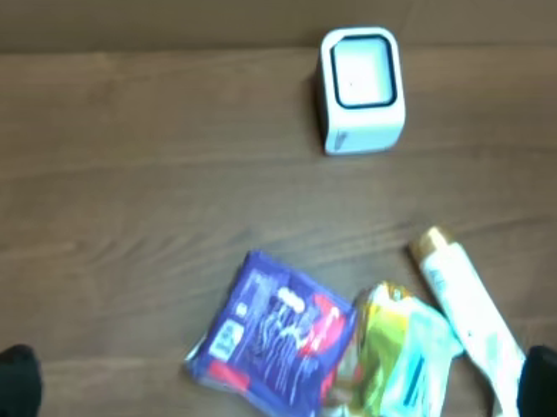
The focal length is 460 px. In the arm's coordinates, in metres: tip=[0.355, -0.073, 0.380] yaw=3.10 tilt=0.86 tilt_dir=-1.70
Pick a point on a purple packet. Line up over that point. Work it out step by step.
Purple packet: at (277, 338)
Going straight down, the gripper lands at: (228, 394)
Gap right in the picture ≈ 0.040 m
Gap up in the picture ≈ 0.048 m
Picture right, in the arm's axes = (cos(yaw), sin(yaw)) = (cos(3.10), sin(3.10)) = (-0.999, 0.042)
Picture up, in the arm's axes = (-sin(yaw), cos(yaw)) = (-0.042, -0.999)
Move = gap right × picture right + gap up × picture up = 0.040 × (-0.999, 0.042) + 0.048 × (-0.042, -0.999) = (-0.042, -0.046) m
New position = tip + move = (0.355, -0.073) + (-0.042, -0.046) = (0.313, -0.119) m
Distance to move = √((-0.042)² + (-0.046)²) = 0.062 m
Lined up before the move (within 0.02 m)? 0.062 ≥ 0.02, so no
